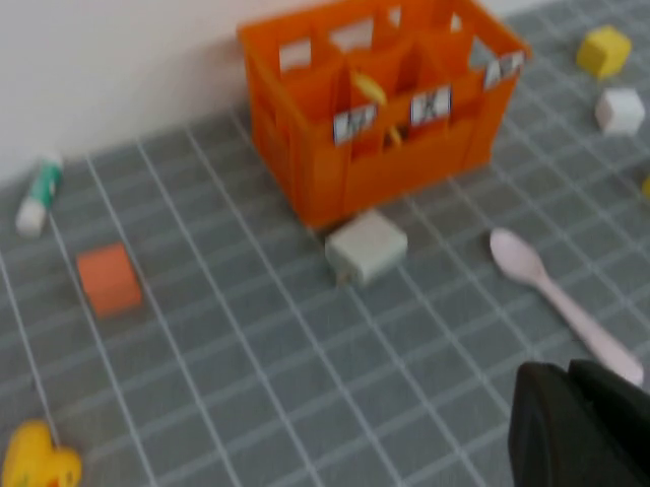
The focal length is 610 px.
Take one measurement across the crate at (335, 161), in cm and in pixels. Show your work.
Physical span ~ 24.9 cm
Opposite edges: (252, 134), (522, 63)
Span in the image = sqrt((522 - 252)**2 + (134 - 63)**2) = 279 px
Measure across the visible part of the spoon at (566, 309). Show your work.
Physical span ~ 16.3 cm
Opposite edges: (491, 234), (641, 384)
Span in the image = sqrt((641 - 491)**2 + (384 - 234)**2) = 212 px
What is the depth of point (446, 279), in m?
0.52
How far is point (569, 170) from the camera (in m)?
0.59
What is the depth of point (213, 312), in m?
0.50
